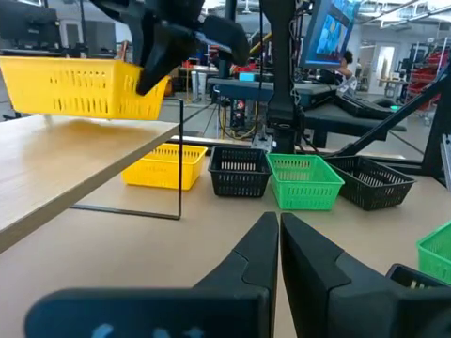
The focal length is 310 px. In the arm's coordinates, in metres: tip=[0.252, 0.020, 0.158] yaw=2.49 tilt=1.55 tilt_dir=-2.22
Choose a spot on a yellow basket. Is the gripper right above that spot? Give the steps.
Yellow basket: at (81, 84)
Where the gripper would land: below the picture
Error right in the picture ~ -0.198 m
Error up in the picture ~ 0.244 m
Picture right, in the arm's axes = (cos(yaw), sin(yaw)) = (cos(2.49), sin(2.49)) = (-0.795, 0.606)
Picture up, in the arm's axes = (-sin(yaw), cos(yaw)) = (-0.606, -0.795)
Move = error right * picture right + error up * picture up = -0.198 * (-0.795, 0.606) + 0.244 * (-0.606, -0.795) = (0.010, -0.314) m
Target = tip + move = (0.252, 0.020) + (0.010, -0.314) = (0.262, -0.294) m
Length of the move = sqrt(0.010**2 + (-0.314)**2) = 0.314 m
Lined up (within 0.02 m)? 0.314 >= 0.02, so no
